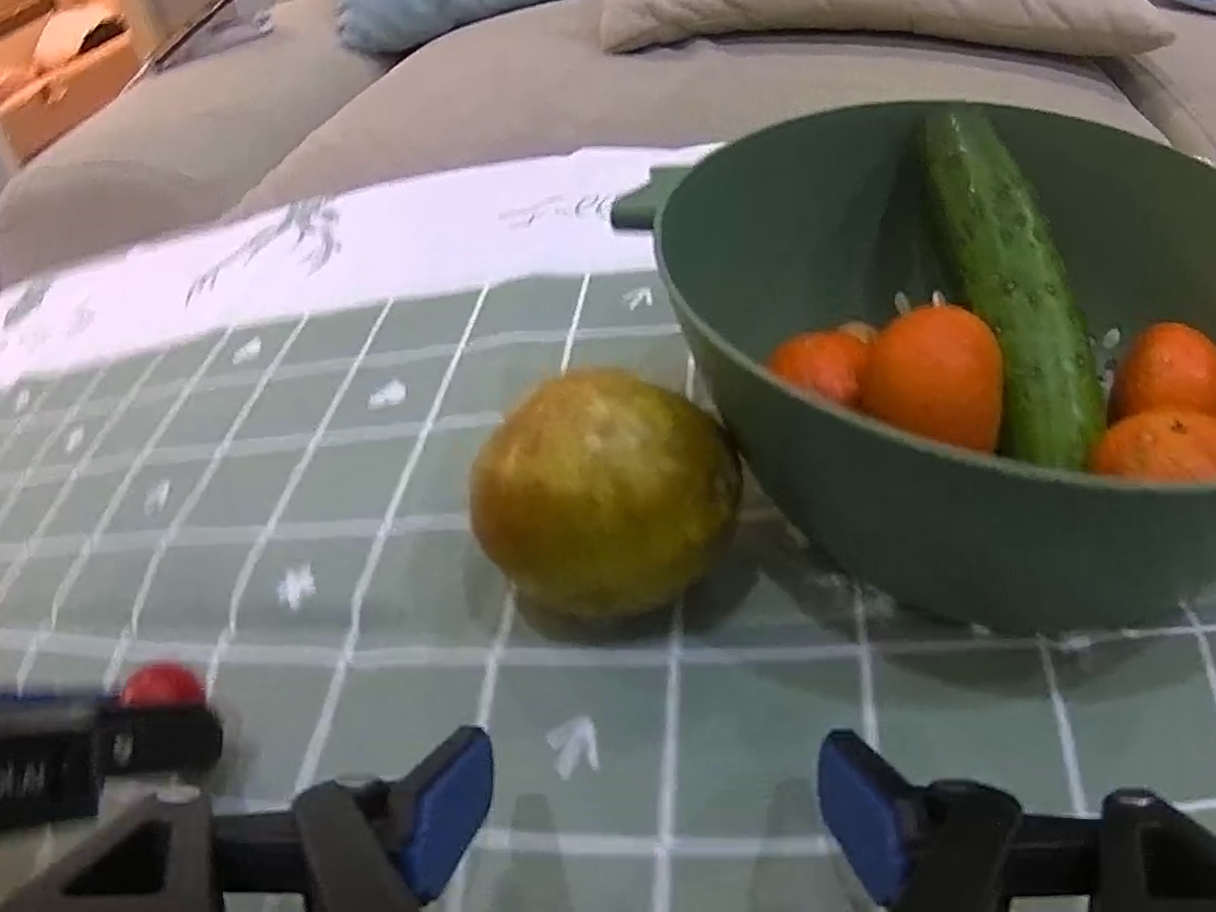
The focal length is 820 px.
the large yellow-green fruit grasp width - 6.1 centimeters
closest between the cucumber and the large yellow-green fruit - the large yellow-green fruit
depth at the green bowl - 26.0 centimeters
